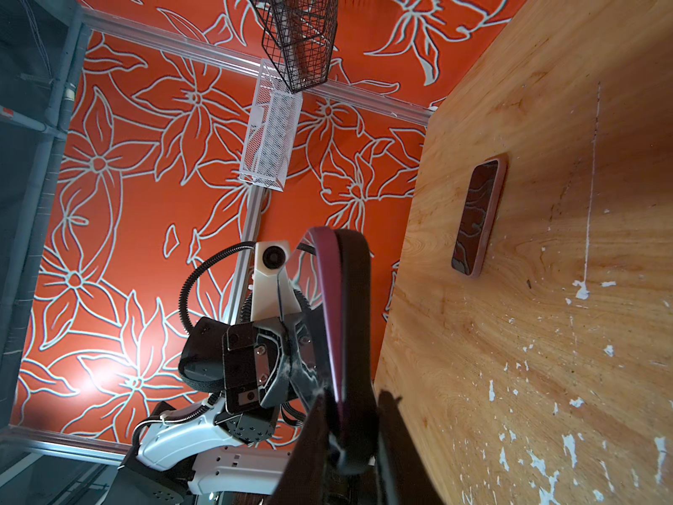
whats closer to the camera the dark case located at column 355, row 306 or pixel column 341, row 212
The dark case located at column 355, row 306.
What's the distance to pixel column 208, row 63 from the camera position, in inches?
31.0 inches.
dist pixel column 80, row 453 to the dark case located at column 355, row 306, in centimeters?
108.0 centimeters.
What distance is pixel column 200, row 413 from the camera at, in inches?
15.4 inches.
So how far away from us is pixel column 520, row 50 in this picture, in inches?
14.3 inches.
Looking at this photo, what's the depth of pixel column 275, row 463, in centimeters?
46.6 centimeters.
